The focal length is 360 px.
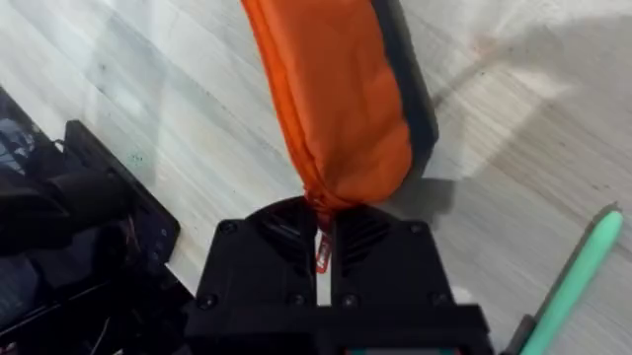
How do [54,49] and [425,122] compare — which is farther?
[54,49]

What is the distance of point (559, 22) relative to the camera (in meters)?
0.183

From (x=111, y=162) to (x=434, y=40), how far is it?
0.373 m

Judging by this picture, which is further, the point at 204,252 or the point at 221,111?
the point at 204,252

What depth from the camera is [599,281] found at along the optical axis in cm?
20.4

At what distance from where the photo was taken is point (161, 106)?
355 mm

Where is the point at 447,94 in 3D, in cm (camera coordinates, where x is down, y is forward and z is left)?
(-4.8, 21.9, -7.7)

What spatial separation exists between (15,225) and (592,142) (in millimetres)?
418

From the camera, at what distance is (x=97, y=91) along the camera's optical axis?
0.404m

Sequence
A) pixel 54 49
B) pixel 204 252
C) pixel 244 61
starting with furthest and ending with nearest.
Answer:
1. pixel 54 49
2. pixel 204 252
3. pixel 244 61

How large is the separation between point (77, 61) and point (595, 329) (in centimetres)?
52.6

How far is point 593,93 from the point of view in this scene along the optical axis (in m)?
0.184

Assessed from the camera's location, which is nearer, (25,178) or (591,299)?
(591,299)

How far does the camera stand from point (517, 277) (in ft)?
0.742

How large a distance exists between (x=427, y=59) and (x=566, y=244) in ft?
0.442

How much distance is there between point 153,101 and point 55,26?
17.5 centimetres

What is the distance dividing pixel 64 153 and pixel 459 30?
0.477m

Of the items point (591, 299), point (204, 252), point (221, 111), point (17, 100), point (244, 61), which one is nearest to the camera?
point (591, 299)

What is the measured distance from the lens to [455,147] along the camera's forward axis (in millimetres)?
225

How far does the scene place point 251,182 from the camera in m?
0.322

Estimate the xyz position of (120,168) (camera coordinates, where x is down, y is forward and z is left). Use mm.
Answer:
(-5, 412, 228)

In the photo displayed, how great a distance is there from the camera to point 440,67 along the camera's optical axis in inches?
8.56

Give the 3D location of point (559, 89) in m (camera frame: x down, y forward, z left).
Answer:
(-0.044, 0.190, -0.126)
